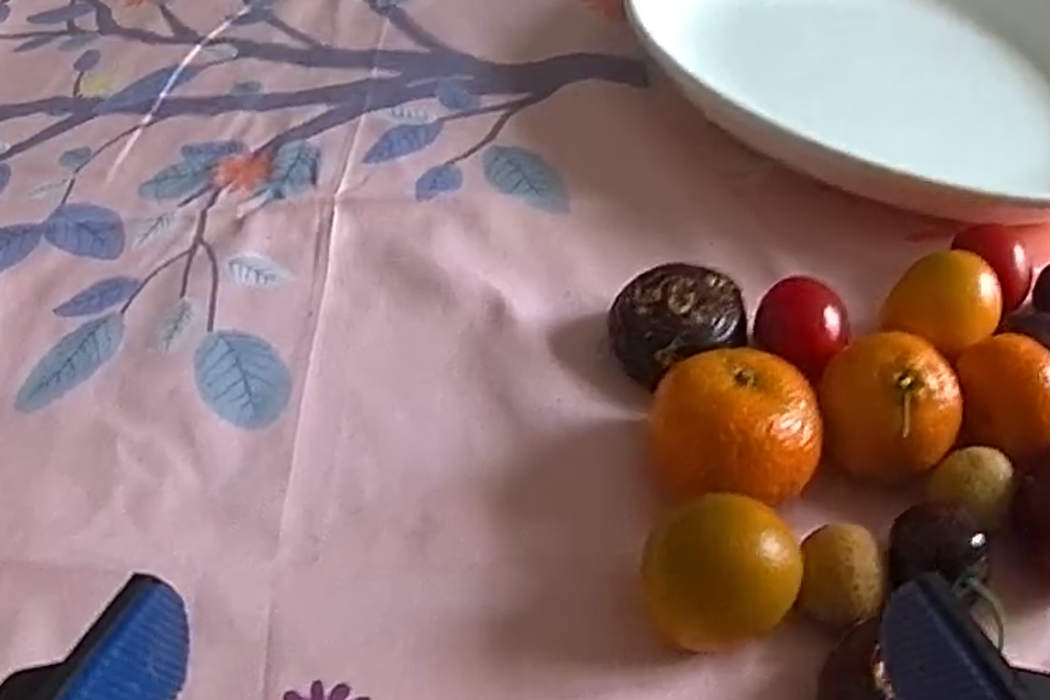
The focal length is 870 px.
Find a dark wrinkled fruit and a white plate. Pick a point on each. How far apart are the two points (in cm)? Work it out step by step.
Dark wrinkled fruit: at (675, 308), depth ~ 24.1 cm
White plate: at (894, 66), depth ~ 36.5 cm
Gap across the image ~ 17.4 cm
Depth gap = 36.5 - 24.1 = 12.4 cm
Total distance = sqrt(gap across the image**2 + depth gap**2) = sqrt(17.4**2 + 12.4**2) = 21.4 cm
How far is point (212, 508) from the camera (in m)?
0.218
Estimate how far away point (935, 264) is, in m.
0.237
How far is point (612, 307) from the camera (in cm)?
26.9
